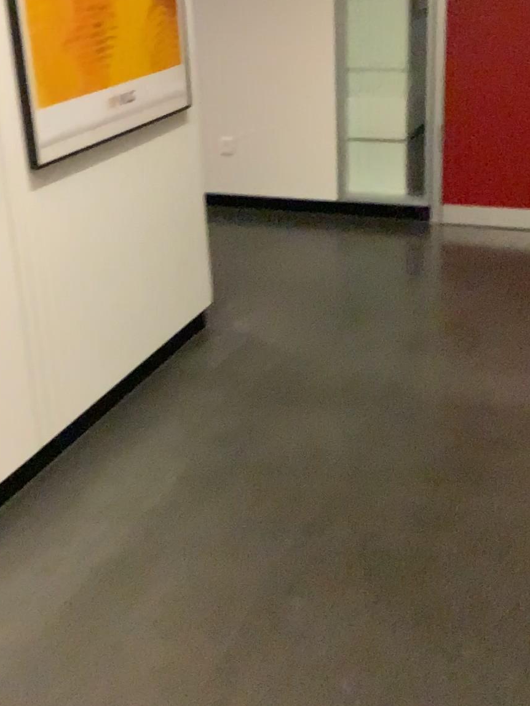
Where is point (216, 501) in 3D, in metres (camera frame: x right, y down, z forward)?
(-0.13, 0.39, 2.63)

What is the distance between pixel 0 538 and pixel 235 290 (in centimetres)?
178

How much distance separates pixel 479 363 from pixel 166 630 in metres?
1.58

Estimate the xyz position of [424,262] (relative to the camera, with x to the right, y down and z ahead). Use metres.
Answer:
(0.69, -0.39, 4.24)

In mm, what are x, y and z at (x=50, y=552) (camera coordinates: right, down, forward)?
(-517, 479, 2445)

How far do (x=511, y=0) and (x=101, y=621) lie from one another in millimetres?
3305

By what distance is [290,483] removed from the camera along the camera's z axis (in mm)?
2703

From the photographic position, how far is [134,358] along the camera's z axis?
322 centimetres

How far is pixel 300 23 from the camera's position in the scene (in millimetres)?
4652

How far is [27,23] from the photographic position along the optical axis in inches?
96.1

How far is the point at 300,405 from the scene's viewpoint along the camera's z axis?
10.2 feet

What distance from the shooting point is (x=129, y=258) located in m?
3.12

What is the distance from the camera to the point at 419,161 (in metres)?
4.76

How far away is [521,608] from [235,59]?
11.2 ft

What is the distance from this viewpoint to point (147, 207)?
3.20 m

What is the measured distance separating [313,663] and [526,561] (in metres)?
0.59

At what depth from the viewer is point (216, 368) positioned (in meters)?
3.40
